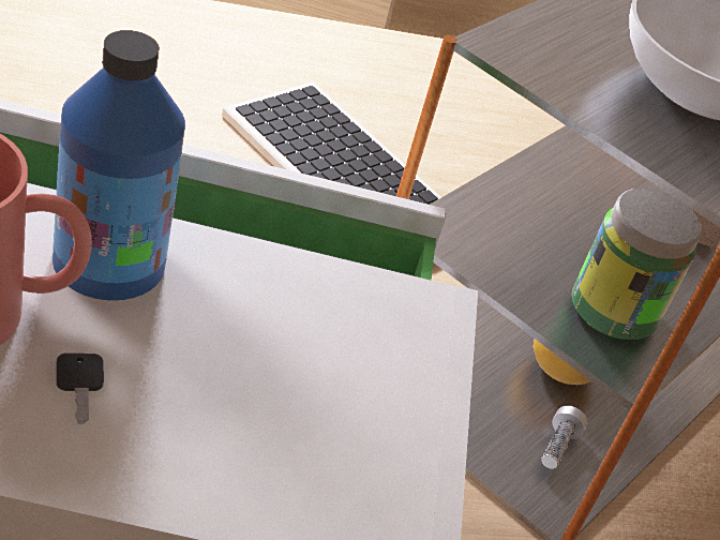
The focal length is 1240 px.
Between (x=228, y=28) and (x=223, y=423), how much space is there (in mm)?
911

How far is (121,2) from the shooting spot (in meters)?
1.520

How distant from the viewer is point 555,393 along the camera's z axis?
117.1 centimetres

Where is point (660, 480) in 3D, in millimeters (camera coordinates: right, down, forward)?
(276, 193, 1127)

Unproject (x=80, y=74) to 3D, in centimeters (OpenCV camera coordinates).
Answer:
(-31.3, -22.0, 139.5)

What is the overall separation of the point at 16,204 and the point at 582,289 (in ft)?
1.556

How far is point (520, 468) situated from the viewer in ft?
3.584

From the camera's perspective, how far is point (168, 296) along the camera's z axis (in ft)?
2.536

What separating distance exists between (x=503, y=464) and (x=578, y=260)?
19.8 cm

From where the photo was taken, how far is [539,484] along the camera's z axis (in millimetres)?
1083

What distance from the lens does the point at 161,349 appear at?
29.09 inches

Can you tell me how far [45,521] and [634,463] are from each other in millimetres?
633

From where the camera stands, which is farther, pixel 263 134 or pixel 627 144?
pixel 263 134

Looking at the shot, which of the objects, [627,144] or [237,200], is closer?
[627,144]

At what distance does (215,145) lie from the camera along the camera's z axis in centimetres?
135.2

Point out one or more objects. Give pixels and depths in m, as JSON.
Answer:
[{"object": "bolt", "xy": [566, 431], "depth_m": 1.105}, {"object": "jar", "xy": [636, 264], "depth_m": 0.914}, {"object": "key", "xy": [80, 378], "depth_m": 0.706}]

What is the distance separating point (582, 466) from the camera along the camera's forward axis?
111.0 cm
